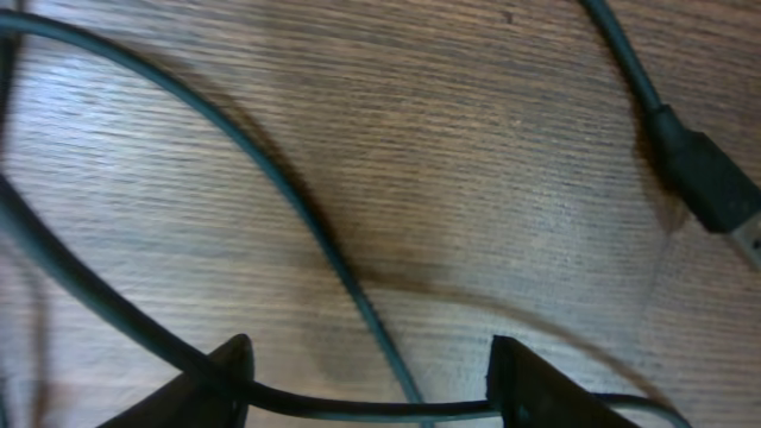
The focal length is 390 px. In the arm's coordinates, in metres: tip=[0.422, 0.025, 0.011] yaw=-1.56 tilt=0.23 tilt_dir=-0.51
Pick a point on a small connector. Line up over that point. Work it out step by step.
Small connector: at (719, 194)
Spot straight below the gripper: (368, 314)
Gap right in the image ≈ 0.096 m
Gap up in the image ≈ 0.037 m
Image right, in the arm's axes = (cos(yaw), sin(yaw)) = (cos(-1.56), sin(-1.56)) = (0.011, -1.000)
Image up, in the arm's axes = (-sin(yaw), cos(yaw)) = (1.000, 0.011)
Move = gap right × image right + gap up × image up = 0.096 × (0.011, -1.000) + 0.037 × (1.000, 0.011) = (0.038, -0.096) m
Goal = tip + move = (0.422, 0.025) + (0.038, -0.096) = (0.460, -0.071) m
Distance to move = √(0.038² + (-0.096)²) = 0.103 m
Already lined up (within 0.02 m)? 0.103 ≥ 0.02, so no
